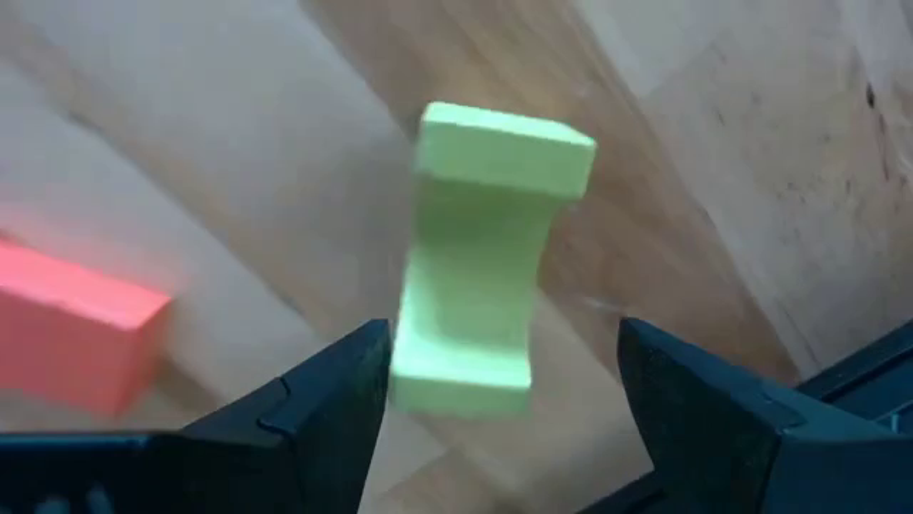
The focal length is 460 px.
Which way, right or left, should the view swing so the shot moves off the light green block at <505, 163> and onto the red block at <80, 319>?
left
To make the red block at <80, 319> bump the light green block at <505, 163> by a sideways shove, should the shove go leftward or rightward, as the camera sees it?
rightward
